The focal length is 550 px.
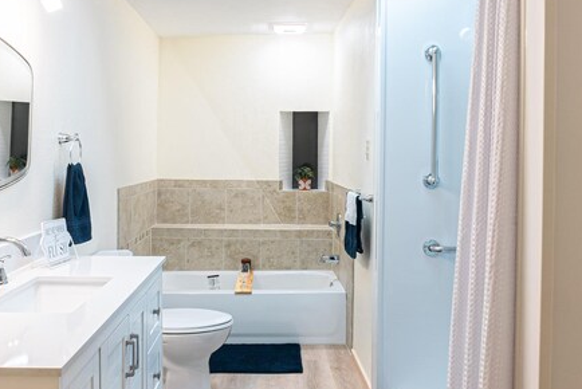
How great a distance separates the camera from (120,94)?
11.5ft

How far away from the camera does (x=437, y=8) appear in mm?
2782

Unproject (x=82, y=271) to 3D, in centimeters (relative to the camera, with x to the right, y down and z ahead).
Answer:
(-79, 29, 209)

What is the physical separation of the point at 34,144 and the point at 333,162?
2884 millimetres

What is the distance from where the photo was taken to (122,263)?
2221 mm

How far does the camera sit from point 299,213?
15.9 ft

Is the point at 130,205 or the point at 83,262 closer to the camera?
the point at 83,262

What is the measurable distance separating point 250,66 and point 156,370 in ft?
10.3

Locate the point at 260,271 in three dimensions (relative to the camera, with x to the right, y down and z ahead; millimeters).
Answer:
(-255, 639, 4654)

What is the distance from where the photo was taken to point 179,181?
191 inches

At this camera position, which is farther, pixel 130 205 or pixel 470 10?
pixel 130 205

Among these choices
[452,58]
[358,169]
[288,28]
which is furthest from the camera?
[288,28]

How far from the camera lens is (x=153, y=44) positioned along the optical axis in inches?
178

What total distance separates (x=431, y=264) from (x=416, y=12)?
128 centimetres

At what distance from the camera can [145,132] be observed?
4312 mm

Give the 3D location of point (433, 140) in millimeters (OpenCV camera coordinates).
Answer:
(704, -271, 2760)

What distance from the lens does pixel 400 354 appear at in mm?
2889

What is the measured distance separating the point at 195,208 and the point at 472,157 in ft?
12.3

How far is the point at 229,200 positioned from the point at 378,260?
7.39 feet

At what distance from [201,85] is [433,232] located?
2726mm

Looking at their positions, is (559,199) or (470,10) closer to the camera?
(559,199)

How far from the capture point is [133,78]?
3846mm

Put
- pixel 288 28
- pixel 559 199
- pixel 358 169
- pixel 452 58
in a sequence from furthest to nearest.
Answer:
1. pixel 288 28
2. pixel 358 169
3. pixel 452 58
4. pixel 559 199
